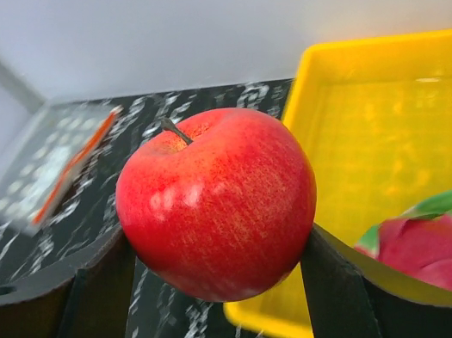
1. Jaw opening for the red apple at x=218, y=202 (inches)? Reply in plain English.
To grasp the red apple at x=218, y=202, the gripper must open about 2.7 in.
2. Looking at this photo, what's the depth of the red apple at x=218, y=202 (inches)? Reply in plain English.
The camera is separated from the red apple at x=218, y=202 by 4.1 in.
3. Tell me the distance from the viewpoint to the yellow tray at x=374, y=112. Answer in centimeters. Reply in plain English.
The yellow tray at x=374, y=112 sits 43.1 cm from the camera.
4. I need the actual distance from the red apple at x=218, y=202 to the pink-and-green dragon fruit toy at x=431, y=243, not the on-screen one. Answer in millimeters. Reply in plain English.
A string stretched from the red apple at x=218, y=202 to the pink-and-green dragon fruit toy at x=431, y=243 would measure 205 mm.
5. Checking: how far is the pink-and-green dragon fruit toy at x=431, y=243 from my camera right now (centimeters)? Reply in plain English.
The z-distance from the camera to the pink-and-green dragon fruit toy at x=431, y=243 is 23.8 cm.
